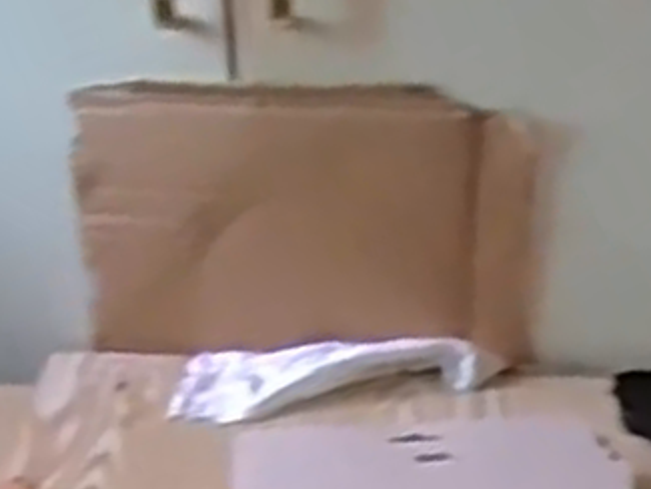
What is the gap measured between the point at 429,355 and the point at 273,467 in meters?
0.171

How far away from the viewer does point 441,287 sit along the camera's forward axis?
0.883m

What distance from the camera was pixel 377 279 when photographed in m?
0.885

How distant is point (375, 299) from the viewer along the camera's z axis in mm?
891

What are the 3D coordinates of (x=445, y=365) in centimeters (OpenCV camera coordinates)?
(7.4, 7.5, 86.6)

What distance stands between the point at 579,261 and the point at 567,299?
0.026 meters

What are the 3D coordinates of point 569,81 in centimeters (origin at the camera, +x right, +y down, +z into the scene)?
(14.3, -9.5, 83.3)

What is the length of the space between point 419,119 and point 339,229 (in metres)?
0.086

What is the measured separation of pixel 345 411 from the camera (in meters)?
0.844

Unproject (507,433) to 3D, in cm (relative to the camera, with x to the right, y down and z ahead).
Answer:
(9.8, 10.2, 75.5)

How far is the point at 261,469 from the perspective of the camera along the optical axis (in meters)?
0.735

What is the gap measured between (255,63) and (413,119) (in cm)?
9.9

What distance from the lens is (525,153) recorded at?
84.8 cm

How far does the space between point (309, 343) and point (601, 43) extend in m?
0.260

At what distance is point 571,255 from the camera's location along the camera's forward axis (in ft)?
2.862

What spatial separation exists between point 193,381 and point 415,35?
0.835ft

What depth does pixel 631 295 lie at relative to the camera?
880mm

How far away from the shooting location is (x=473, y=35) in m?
0.830
